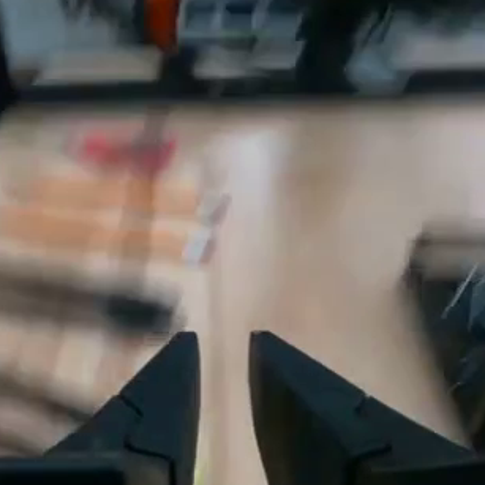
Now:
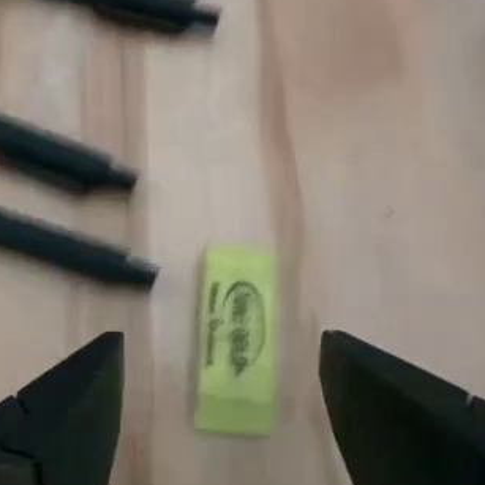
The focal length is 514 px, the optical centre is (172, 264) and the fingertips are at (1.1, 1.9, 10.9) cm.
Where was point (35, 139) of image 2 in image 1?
[69, 399]
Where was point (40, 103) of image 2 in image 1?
[75, 381]
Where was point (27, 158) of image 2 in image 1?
[63, 410]
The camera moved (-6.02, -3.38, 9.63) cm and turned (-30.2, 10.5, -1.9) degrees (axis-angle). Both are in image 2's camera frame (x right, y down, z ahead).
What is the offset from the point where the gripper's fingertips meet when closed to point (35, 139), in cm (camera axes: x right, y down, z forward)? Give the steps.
In image 1: (69, 399)
Lens distortion: small
Corrected for the turn = (69, 399) rotated by (30.2, -10.5, 1.9) degrees = (-37, 115)
Disparity in x = -37 − 35 = -72 px
Pixels from centre = -37 − 172 = -209 px
Depth = (focal length × move right − pixels from centre × move ahead) / disparity = (514 × (-6.02) − (-209) × 9.63) / (-72) = (-3094.28 − (-2012.67)) / (-72) = -1081.61 / (-72) = 15.0 cm
Right of the camera = (x − centre x) × depth / focal length = (35 − 172) × 15.0 / 514 = -4.0 cm
Down from the camera = (y − centre y) × depth / focal length = (139 − 264) × 15.0 / 514 = -3.6 cm
From the fingertips = (right, down, depth) − fingertips = (-4.0, -3.6, 15.0) − (1.1, 1.9, 10.9) = (-5.1, -5.5, 4.1) cm
If I closed now, would that point be between the fingertips? no
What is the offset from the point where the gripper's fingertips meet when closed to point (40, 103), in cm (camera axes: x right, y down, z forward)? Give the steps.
In image 1: (75, 381)
Lens distortion: small
Corrected for the turn = (75, 381) rotated by (30.2, -10.5, 1.9) degrees = (-32, 96)
Disparity in x = -32 − 40 = -72 px
Pixels from centre = -32 − 172 = -204 px
Depth = (focal length × move right − pixels from centre × move ahead) / disparity = (514 × (-6.02) − (-204) × 9.63) / (-72) = (-3094.28 − (-1964.52)) / (-72) = -1129.76 / (-72) = 15.7 cm
Right of the camera = (x − centre x) × depth / focal length = (40 − 172) × 15.7 / 514 = -4.0 cm
Down from the camera = (y − centre y) × depth / focal length = (103 − 264) × 15.7 / 514 = -4.9 cm
From the fingertips = (right, down, depth) − fingertips = (-4.0, -4.9, 15.7) − (1.1, 1.9, 10.9) = (-5.1, -6.8, 4.8) cm
If I closed now, would that point be between the fingertips? no
